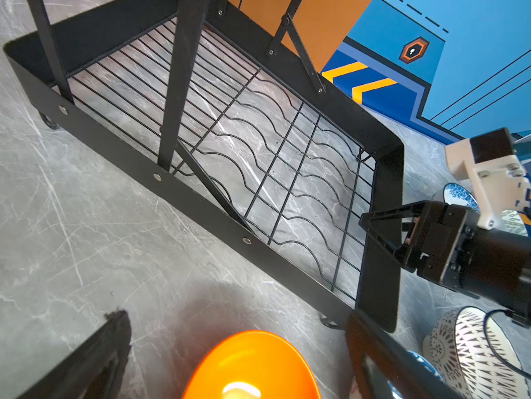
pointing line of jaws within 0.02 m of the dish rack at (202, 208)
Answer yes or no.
no
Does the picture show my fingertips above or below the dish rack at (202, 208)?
below
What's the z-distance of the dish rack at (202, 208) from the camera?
0.21 m
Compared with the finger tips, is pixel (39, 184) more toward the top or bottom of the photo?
top
